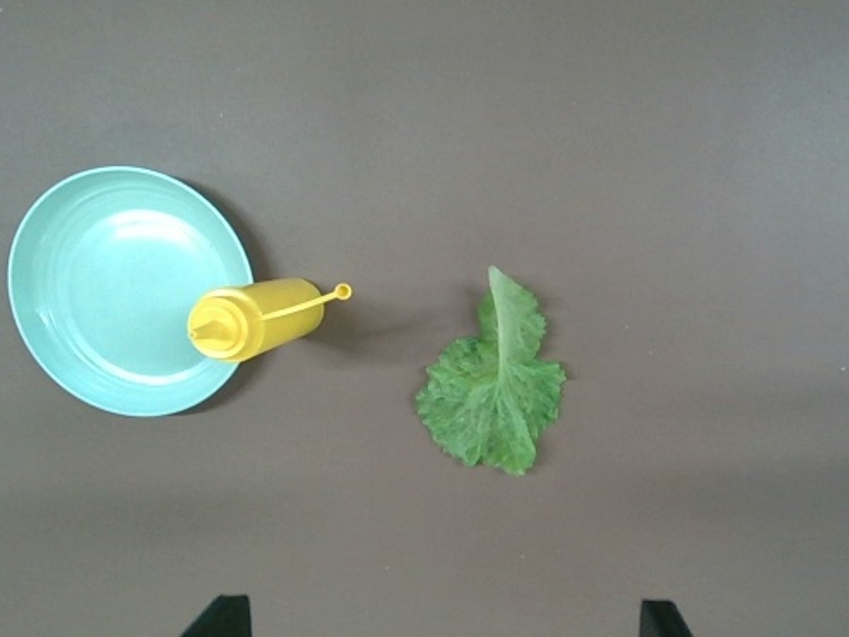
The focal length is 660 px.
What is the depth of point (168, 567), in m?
0.598
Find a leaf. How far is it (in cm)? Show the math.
Location: (488, 398)
Edge pixels: (455, 455), (543, 316)
Span in pixels = √((543 − 455)² + (455 − 316)²) = 165 px
Physical span ≈ 14.0 cm
Depth = focal length × physical span / span in pixels = 660 × 14.0 / 165 = 56.0 cm
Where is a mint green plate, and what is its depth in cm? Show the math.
Location: (120, 247)
Edge pixels: (105, 409), (147, 170)
Span in pixels = √((147 − 105)² + (409 − 170)²) = 243 px
Physical span ≈ 19.8 cm
Depth = focal length × physical span / span in pixels = 660 × 19.8 / 243 = 53.8 cm
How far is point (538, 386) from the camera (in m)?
0.551
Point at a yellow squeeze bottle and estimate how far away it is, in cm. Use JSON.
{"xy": [238, 321], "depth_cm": 40.0}
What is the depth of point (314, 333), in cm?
55.4
